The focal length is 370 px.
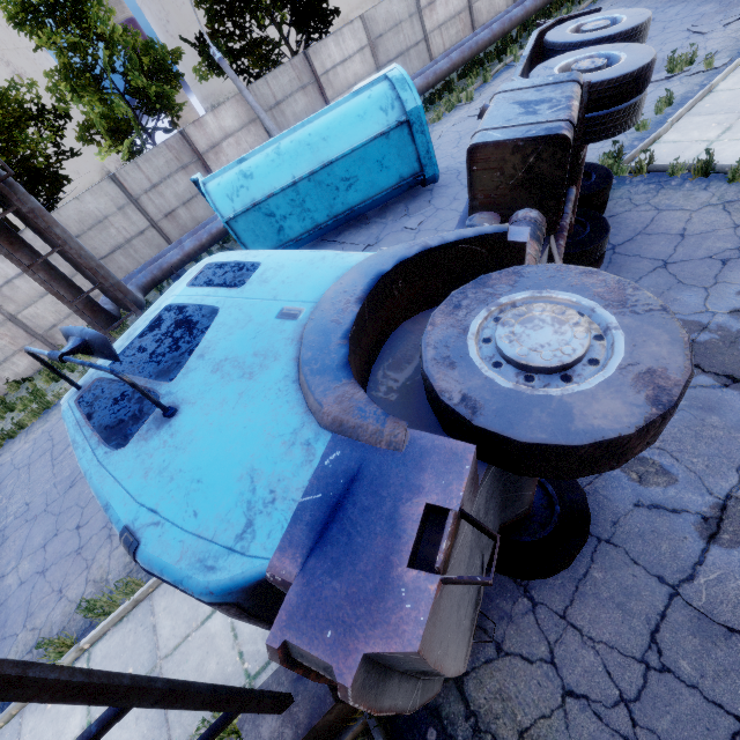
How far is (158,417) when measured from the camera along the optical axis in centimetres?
214

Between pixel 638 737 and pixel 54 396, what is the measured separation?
14418mm

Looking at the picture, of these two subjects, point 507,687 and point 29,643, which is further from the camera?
point 29,643

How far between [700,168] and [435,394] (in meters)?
7.59

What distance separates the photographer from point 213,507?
168 centimetres

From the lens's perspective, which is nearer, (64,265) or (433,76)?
(64,265)

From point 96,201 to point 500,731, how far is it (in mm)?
16783

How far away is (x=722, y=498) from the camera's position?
3.39m

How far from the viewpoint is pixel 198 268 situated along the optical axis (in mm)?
3256

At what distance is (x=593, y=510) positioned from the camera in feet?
12.3

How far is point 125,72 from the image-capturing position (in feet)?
53.4

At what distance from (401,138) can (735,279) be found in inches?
287

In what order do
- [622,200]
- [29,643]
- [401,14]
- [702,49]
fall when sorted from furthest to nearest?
[401,14], [702,49], [622,200], [29,643]

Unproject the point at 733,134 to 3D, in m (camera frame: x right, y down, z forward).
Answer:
(6.51, -4.22, 6.63)

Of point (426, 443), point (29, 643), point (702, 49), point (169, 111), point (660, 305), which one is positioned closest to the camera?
point (426, 443)

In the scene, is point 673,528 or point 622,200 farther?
point 622,200

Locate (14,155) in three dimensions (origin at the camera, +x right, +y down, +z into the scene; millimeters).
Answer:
(-13130, -7921, 13664)

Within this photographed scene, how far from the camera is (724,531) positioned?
126 inches

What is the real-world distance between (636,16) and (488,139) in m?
4.05

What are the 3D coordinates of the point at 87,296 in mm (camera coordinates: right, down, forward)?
(-7593, -1972, 9938)

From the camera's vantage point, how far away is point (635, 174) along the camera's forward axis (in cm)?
696

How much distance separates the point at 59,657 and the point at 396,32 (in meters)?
22.0

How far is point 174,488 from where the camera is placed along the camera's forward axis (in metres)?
1.80
